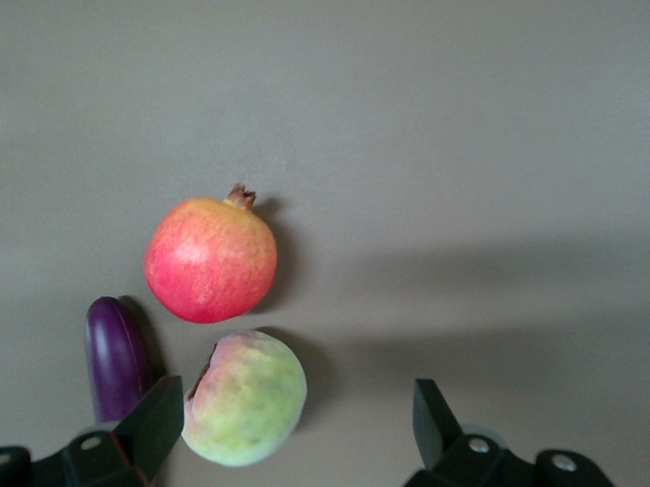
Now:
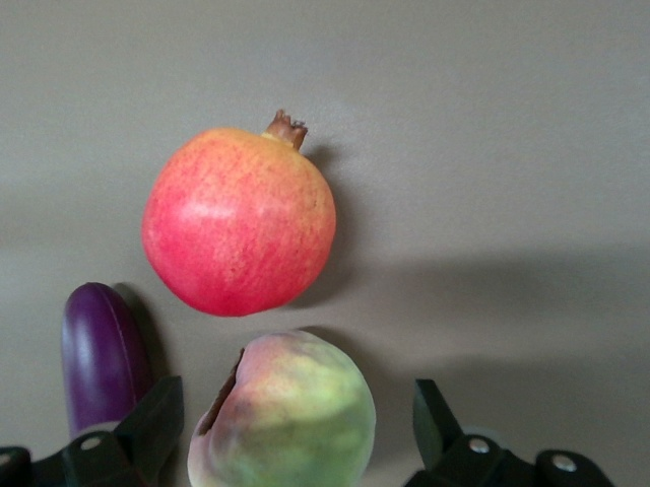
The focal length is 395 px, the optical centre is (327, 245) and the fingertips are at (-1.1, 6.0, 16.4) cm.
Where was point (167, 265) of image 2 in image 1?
[162, 292]
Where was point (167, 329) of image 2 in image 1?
[161, 329]
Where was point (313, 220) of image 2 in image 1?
[257, 262]
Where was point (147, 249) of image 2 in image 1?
[149, 281]
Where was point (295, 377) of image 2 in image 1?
[247, 363]
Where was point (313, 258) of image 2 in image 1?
[259, 285]
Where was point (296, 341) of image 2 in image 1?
[250, 339]
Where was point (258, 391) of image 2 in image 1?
[223, 372]
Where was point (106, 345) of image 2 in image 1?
[117, 343]
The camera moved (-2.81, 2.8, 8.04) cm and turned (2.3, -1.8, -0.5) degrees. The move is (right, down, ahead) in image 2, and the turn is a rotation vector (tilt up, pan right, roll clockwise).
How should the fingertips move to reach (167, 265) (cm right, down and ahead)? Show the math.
In image 1: (162, 292)
Lens distortion: small
Without the rotation = (162, 292) rotated by (-2.3, 1.8, 0.5) degrees = (175, 306)
Disparity in y = 306 - 265 = 41 px
Pixels from centre = 306 - 245 = 61 px
Depth = (focal length · move down - pixels from centre · move ahead) / disparity = (395 · 2.8 - 61 · 8.04) / 41 = (1106 - 490.44) / 41 = 615.56 / 41 = 15.0 cm
Right of the camera = (x - centre x) · depth / focal length = (167 - 327) · 15.0 / 395 = -6.1 cm
Down from the camera = (y - centre y) · depth / focal length = (265 - 245) · 15.0 / 395 = 0.8 cm
From the fingertips = (right, down, depth) - fingertips = (-6.1, 0.8, 15.0) - (-1.1, 6.0, 16.4) = (-5.0, -5.2, -1.4) cm
Between the fingers? no
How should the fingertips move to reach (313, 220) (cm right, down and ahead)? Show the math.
In image 1: (257, 262)
Lens distortion: small
Without the rotation = (257, 262) rotated by (-2.3, 1.8, 0.5) degrees = (269, 277)
Disparity in y = 277 - 220 = 57 px
Pixels from centre = 277 - 245 = 32 px
Depth = (focal length · move down - pixels from centre · move ahead) / disparity = (395 · 2.8 - 32 · 8.04) / 57 = (1106 - 257.28) / 57 = 848.72 / 57 = 14.9 cm
Right of the camera = (x - centre x) · depth / focal length = (313 - 327) · 14.9 / 395 = -0.5 cm
Down from the camera = (y - centre y) · depth / focal length = (220 - 245) · 14.9 / 395 = -0.9 cm
From the fingertips = (right, down, depth) - fingertips = (-0.5, -0.9, 14.9) - (-1.1, 6.0, 16.4) = (0.6, -6.9, -1.5) cm
Between the fingers? no
